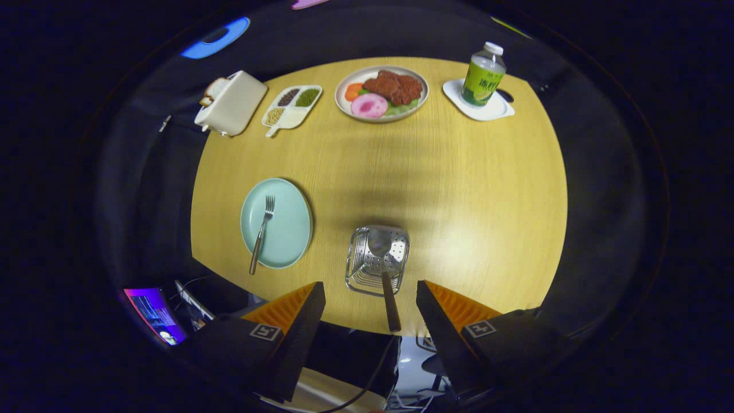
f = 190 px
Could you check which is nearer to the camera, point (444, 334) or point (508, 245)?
Point (444, 334)
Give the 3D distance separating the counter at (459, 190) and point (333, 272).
Around 0.288 m
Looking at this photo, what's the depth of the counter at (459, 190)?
Around 0.296 m
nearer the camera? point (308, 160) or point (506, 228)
Point (506, 228)
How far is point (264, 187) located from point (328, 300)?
Around 0.311 m
